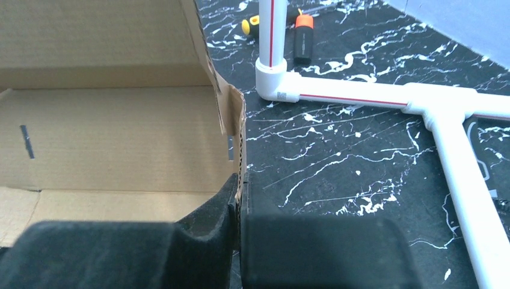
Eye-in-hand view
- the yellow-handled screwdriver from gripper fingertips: 11.8 inches
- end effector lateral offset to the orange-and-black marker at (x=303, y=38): 3.1 inches right
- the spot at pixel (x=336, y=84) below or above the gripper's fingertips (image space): above
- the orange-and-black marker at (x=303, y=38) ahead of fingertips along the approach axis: 10.7 inches
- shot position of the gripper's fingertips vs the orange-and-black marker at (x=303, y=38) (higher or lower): lower
